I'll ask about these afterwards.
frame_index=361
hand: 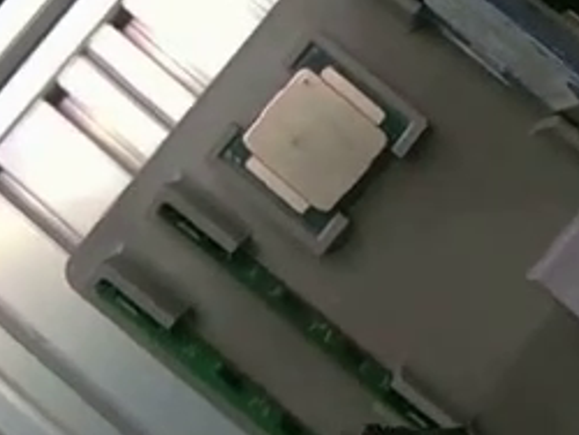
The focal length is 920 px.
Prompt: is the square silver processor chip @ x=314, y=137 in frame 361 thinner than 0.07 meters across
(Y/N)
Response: Y

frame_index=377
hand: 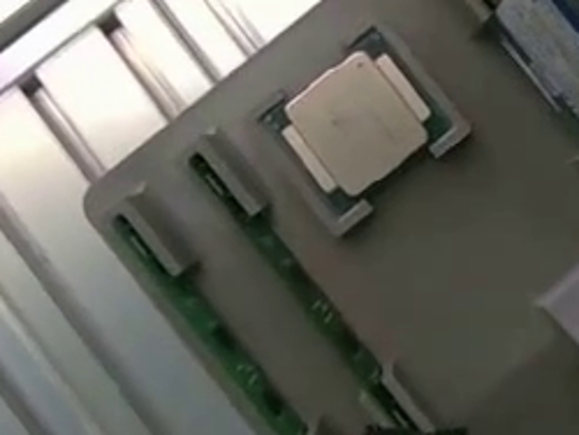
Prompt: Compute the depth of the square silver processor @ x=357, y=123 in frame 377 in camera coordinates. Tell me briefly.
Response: Along the camera's viewing axis, the square silver processor @ x=357, y=123 in frame 377 is 0.337 meters out.

